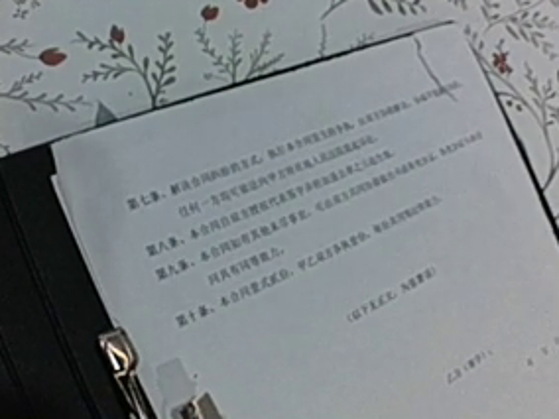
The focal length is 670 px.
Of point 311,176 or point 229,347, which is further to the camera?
point 311,176

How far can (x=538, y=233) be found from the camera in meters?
0.311

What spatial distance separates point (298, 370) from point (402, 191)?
0.294ft

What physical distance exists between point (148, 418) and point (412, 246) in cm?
13.0

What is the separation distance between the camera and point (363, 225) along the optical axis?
0.270 metres

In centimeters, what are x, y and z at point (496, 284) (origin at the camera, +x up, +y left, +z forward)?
(-3.5, -9.8, 29.2)

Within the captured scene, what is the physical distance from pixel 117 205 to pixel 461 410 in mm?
163

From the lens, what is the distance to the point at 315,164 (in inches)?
10.57

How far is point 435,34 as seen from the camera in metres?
0.310

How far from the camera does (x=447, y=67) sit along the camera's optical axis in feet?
1.019

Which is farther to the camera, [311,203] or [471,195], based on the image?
[471,195]

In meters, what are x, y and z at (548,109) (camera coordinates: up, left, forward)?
(0.052, -0.146, 0.342)

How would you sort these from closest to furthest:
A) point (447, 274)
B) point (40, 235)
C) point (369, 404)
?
point (40, 235)
point (369, 404)
point (447, 274)

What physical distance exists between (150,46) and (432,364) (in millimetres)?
172

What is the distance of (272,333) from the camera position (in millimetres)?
243

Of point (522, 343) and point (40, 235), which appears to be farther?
point (522, 343)

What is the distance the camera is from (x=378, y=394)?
254 mm

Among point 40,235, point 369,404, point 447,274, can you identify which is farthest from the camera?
point 447,274

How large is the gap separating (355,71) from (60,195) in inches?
5.49

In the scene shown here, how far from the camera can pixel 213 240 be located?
0.243 m

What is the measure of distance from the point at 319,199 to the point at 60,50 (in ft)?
0.382

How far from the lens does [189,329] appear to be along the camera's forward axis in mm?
231

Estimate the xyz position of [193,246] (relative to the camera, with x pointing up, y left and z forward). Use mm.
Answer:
(-13, 31, 239)
